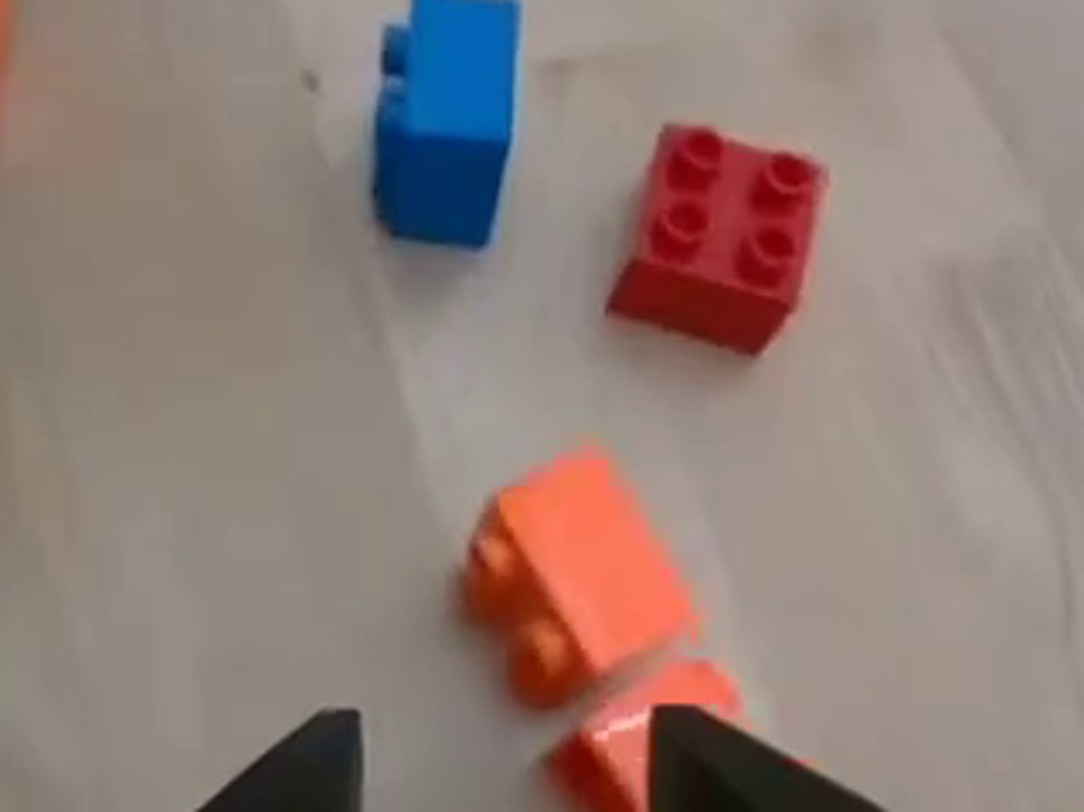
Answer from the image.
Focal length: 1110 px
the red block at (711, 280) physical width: 31 mm
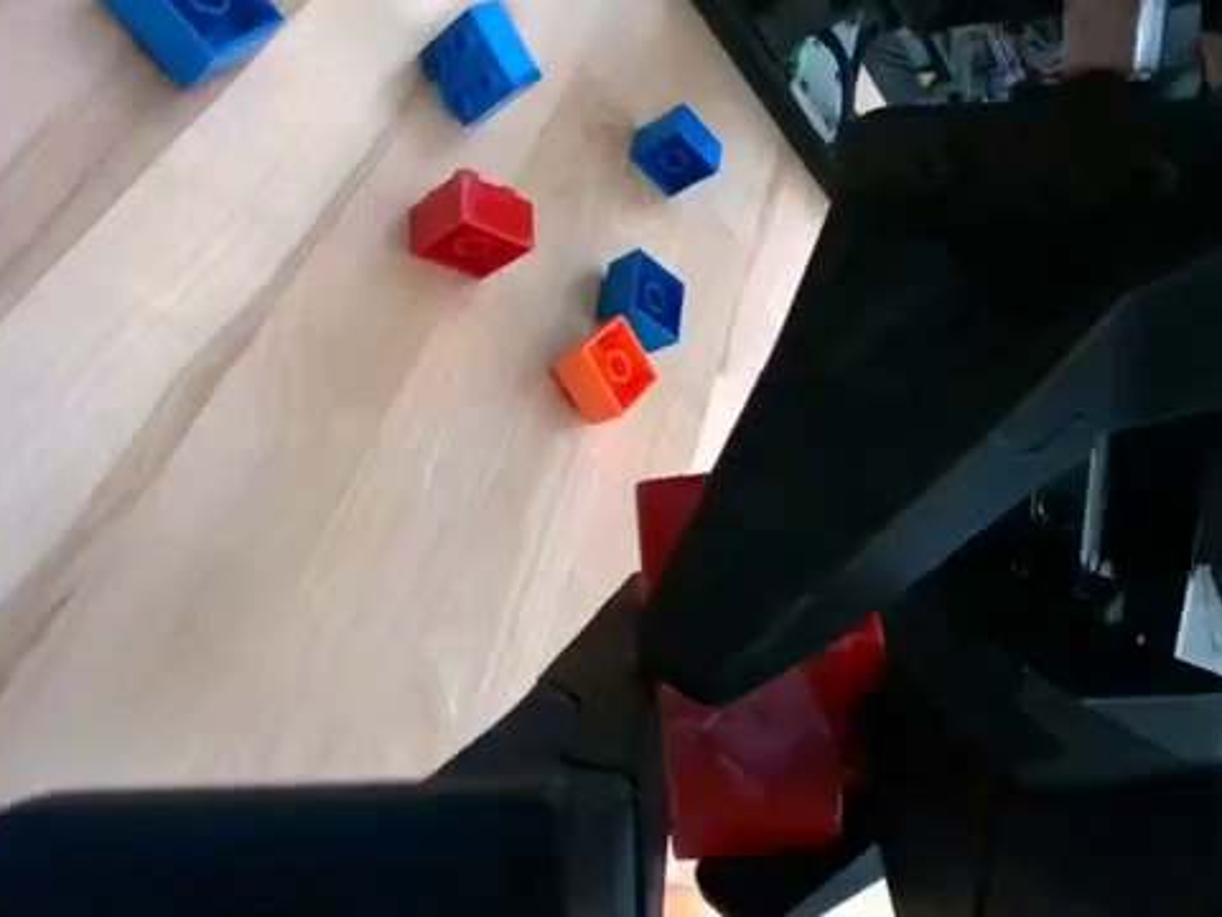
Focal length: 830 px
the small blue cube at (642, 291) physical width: 40 mm
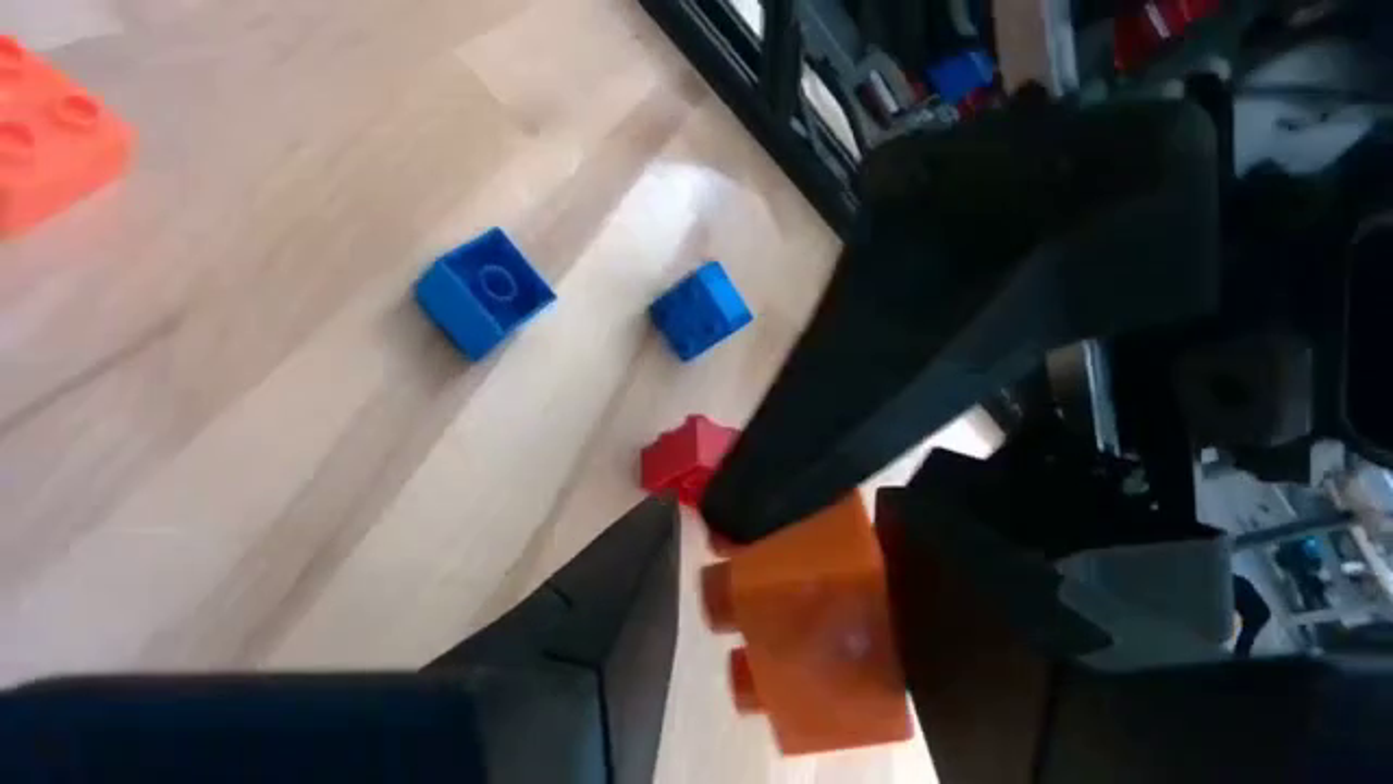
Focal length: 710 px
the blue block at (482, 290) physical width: 36 mm
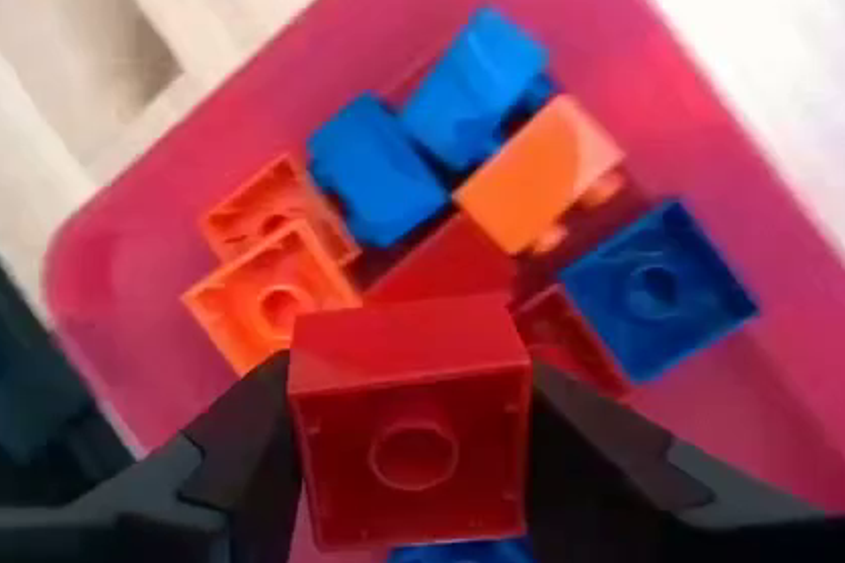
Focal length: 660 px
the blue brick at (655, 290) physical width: 29 mm
